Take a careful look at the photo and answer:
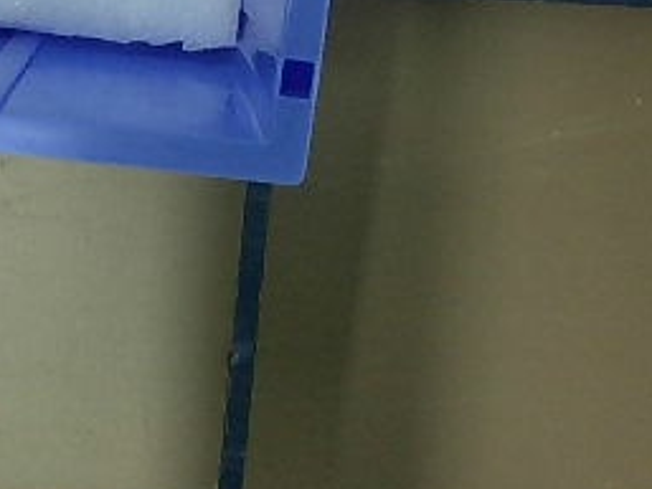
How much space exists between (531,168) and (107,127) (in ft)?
0.716

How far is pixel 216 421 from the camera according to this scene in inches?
19.52

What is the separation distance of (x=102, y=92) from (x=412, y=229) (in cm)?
16.8

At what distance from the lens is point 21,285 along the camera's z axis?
0.465 m

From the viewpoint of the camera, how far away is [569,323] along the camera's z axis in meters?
0.506

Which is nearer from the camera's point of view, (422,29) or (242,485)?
(422,29)

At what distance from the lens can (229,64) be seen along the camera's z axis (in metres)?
0.418

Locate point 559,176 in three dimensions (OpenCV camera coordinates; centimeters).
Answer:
(9.1, -2.8, 48.6)

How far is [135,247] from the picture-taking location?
0.468m

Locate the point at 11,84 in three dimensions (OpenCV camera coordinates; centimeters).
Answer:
(-9.3, -4.7, 34.1)

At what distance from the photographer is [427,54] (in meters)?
0.462

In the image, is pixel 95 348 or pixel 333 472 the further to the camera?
pixel 333 472

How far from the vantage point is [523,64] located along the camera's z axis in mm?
469

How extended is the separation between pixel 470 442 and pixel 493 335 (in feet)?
0.156

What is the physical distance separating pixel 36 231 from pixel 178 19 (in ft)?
0.359

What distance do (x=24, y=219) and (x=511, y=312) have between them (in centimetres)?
20.1

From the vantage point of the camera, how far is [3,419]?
481mm

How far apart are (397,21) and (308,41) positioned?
0.491 feet

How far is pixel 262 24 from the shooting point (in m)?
0.358

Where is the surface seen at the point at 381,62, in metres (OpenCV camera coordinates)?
(0.022, -0.071, 0.460)
